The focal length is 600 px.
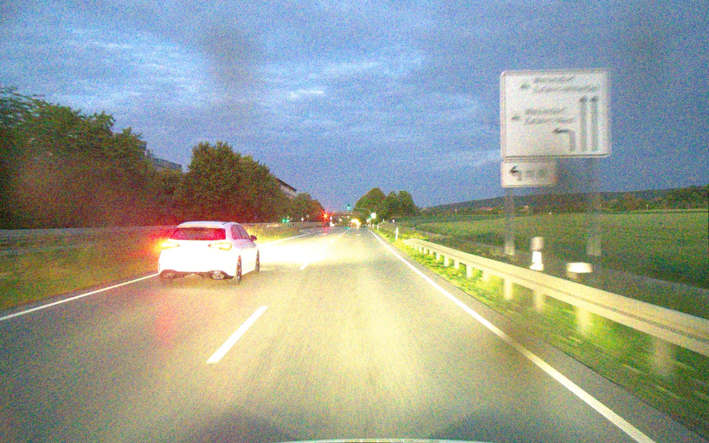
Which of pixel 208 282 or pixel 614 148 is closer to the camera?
pixel 208 282

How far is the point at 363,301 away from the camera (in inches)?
439

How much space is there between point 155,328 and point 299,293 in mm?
4371

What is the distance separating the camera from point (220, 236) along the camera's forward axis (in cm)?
1273

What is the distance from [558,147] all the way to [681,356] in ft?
26.5

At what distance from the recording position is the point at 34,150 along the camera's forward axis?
140 ft

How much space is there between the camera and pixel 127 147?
48.8 meters

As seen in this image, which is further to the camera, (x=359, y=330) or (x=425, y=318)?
(x=425, y=318)

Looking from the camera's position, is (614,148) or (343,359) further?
(614,148)

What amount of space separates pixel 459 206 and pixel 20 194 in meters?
32.0

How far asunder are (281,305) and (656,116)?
9.55 metres

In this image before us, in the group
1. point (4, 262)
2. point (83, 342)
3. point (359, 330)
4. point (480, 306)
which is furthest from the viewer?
point (4, 262)

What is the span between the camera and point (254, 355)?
673 centimetres

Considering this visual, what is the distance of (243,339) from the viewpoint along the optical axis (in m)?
7.62

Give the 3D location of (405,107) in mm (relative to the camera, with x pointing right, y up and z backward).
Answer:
(1103, 2582, -14668)

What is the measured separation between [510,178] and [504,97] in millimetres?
1876

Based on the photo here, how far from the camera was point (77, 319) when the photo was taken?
8.84 meters

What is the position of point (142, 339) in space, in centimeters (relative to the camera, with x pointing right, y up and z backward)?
(-276, -148, -757)

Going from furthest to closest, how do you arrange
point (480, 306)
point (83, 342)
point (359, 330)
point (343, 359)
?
1. point (480, 306)
2. point (359, 330)
3. point (83, 342)
4. point (343, 359)

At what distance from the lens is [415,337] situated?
25.4 feet

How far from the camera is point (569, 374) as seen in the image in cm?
594

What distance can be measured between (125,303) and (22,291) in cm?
178

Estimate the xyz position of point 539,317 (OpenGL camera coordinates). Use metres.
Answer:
(2.88, -1.53, -9.60)
